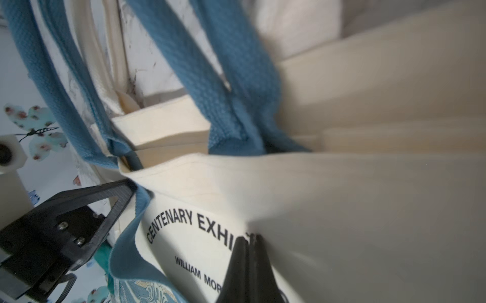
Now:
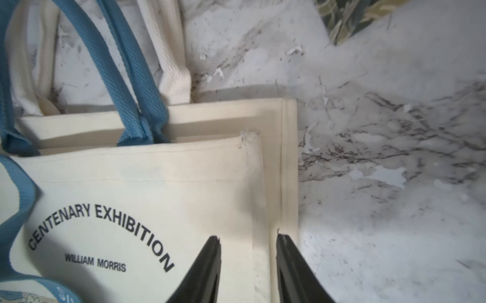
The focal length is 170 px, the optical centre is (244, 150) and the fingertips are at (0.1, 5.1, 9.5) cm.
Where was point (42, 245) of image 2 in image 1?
[157, 241]
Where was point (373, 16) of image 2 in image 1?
out of view
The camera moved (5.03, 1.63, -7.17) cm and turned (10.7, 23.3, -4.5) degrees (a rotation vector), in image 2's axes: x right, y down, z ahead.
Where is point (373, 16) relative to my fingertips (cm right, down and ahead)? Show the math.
Same point in image 1: out of view, so can't triangulate
Depth ≈ 10.5 cm
Right of the camera ≈ 8.0 cm
Down from the camera ≈ -7.8 cm
Offset = (right, down, depth) - fingertips = (8.0, -7.8, 10.5) - (0.1, 5.1, 9.5) = (7.9, -12.9, 1.0) cm
Between the fingers? no
